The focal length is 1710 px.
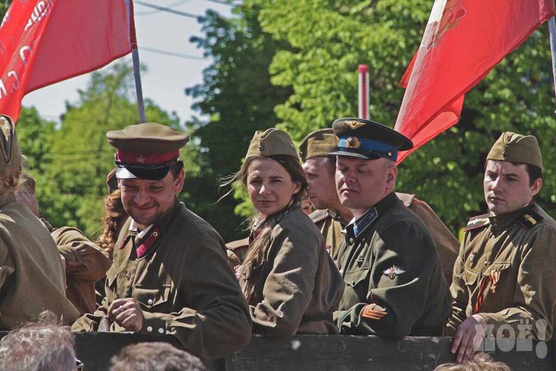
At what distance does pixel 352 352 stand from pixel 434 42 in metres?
4.72

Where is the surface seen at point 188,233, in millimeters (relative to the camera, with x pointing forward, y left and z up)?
(7816, 409, -219)

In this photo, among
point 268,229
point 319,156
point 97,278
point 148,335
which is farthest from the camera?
point 319,156

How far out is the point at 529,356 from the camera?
9.60m

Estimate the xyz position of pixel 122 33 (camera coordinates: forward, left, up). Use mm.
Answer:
(13086, 1188, 1160)

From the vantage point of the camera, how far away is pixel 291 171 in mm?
9594

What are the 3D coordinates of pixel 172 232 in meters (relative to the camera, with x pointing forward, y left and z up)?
(7.95, 0.49, -0.22)

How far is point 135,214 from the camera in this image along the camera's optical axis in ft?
26.6

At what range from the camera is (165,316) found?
722 cm

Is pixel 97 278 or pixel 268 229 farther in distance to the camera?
pixel 97 278

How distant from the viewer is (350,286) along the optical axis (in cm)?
937

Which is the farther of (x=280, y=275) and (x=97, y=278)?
(x=97, y=278)

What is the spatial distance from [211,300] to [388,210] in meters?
2.30

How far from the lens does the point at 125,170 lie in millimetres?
8133

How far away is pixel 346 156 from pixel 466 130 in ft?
83.9

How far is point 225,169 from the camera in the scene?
157 ft

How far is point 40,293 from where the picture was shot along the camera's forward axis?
7238 millimetres

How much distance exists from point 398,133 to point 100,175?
67.3 meters

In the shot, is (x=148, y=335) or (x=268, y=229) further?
(x=268, y=229)

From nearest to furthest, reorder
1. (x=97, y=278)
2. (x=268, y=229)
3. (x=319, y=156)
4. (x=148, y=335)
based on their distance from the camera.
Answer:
(x=148, y=335), (x=268, y=229), (x=97, y=278), (x=319, y=156)

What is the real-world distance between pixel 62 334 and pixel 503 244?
5.74 metres

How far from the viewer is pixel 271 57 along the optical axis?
1934 inches

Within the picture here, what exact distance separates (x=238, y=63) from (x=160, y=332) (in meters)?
43.1
